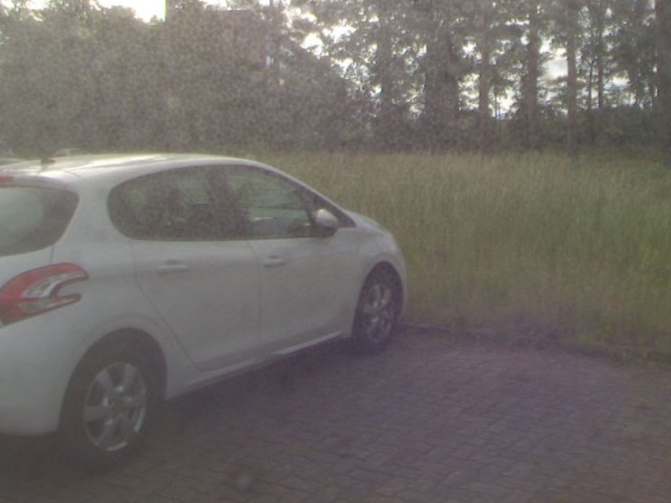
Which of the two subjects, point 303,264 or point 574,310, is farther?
point 574,310

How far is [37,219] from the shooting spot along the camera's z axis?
15.0ft

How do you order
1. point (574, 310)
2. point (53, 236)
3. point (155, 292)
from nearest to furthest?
point (53, 236)
point (155, 292)
point (574, 310)

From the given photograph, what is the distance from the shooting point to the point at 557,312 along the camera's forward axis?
7.12 meters

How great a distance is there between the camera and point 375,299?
6.73m

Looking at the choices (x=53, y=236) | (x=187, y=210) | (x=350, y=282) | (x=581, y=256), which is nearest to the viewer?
(x=53, y=236)

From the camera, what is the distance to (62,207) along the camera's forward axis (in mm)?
4644

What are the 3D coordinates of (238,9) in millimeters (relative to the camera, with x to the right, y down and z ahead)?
(-6778, -16265, 63500)

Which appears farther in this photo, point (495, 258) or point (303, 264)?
point (495, 258)

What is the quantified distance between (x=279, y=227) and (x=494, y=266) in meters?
3.79

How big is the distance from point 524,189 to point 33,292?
8517mm

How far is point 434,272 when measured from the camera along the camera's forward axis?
8.49 meters

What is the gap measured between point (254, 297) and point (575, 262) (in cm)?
453

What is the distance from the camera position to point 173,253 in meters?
4.99

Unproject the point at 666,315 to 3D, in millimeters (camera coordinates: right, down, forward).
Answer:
(2515, 463, 6947)

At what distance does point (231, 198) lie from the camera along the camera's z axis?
216 inches

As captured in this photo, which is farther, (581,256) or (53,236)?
(581,256)

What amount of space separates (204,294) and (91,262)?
777mm

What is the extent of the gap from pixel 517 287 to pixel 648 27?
50125 millimetres

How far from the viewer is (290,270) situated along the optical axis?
227 inches

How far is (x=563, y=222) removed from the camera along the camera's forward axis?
1125 cm

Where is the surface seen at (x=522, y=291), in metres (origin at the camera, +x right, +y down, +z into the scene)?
(1.53, 0.31, 7.51)

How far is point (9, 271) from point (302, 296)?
78.3 inches
